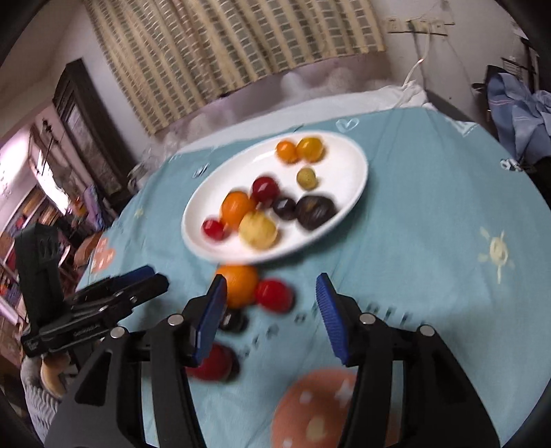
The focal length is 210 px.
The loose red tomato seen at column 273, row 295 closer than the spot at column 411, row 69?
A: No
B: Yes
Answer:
B: Yes
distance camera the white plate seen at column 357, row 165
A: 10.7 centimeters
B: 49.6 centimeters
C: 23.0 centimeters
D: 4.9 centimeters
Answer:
C: 23.0 centimeters
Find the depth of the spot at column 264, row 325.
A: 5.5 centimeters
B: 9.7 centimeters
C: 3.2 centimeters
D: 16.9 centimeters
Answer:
D: 16.9 centimeters
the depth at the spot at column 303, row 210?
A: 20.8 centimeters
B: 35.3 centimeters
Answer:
A: 20.8 centimeters
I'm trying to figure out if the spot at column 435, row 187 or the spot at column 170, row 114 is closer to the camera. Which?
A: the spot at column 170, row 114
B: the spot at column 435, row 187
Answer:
B: the spot at column 435, row 187
